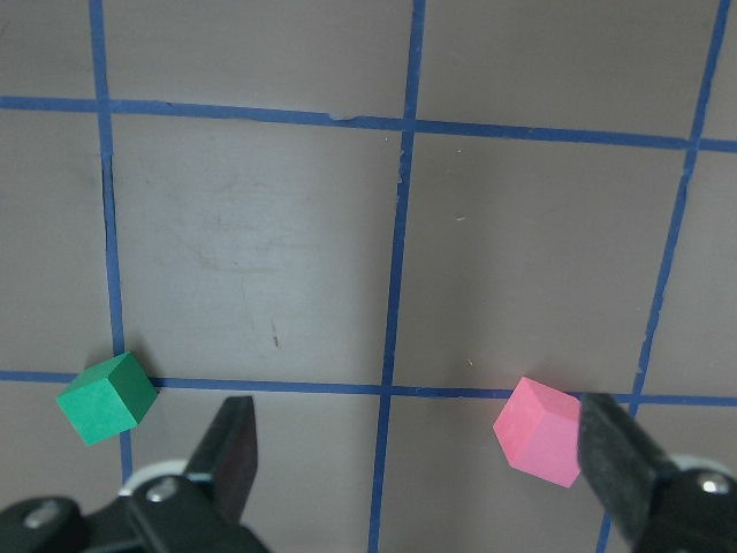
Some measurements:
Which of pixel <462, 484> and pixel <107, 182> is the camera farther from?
pixel <462, 484>
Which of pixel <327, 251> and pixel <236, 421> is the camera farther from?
pixel <327, 251>
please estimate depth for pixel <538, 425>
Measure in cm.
44.9cm
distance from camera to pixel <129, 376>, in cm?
45.9cm
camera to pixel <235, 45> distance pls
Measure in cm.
41.1cm
